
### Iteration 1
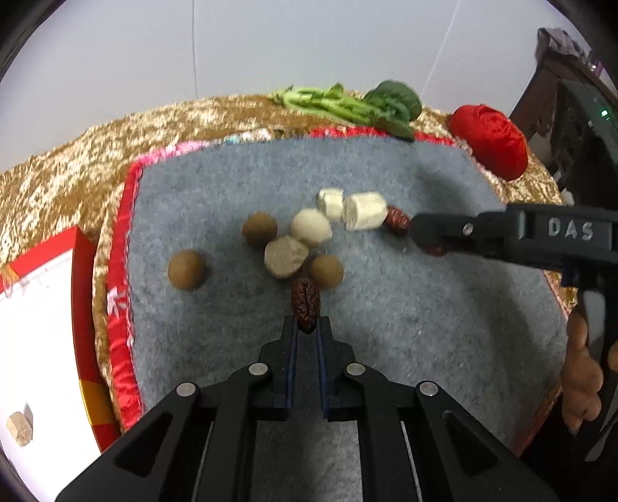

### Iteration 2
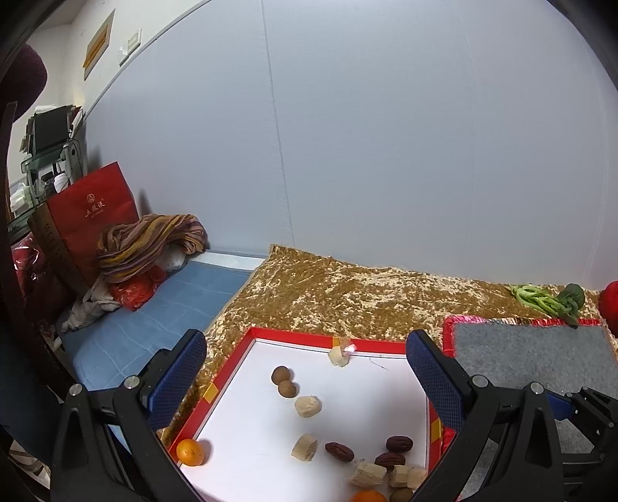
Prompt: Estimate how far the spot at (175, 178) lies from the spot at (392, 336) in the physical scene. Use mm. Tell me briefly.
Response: About 659 mm, straight-line.

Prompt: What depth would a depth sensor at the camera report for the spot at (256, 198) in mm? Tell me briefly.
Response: About 513 mm from the camera.

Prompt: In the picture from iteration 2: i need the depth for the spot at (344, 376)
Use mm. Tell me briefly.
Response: 274 mm, roughly.

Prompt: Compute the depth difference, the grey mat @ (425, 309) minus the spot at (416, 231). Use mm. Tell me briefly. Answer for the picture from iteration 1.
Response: Around 26 mm, I think.

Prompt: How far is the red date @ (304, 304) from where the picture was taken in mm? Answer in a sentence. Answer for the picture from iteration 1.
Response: The camera is 123 mm from the red date @ (304, 304).

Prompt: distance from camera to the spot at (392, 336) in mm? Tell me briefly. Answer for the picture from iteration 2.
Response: Somewhere near 320 mm.

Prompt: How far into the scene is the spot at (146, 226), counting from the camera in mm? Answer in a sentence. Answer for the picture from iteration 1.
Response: The camera is 139 mm from the spot at (146, 226).

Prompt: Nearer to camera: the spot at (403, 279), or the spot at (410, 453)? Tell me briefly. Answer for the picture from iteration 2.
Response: The spot at (410, 453).

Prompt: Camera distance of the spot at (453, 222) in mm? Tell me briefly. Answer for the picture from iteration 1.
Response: 106 mm from the camera.

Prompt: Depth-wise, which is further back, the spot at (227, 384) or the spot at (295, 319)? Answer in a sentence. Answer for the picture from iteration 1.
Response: The spot at (295, 319) is the more distant one.

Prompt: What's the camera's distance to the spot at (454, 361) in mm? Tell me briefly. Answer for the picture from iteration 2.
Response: 75 mm from the camera.

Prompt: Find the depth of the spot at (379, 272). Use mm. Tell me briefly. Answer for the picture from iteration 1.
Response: About 165 mm from the camera.

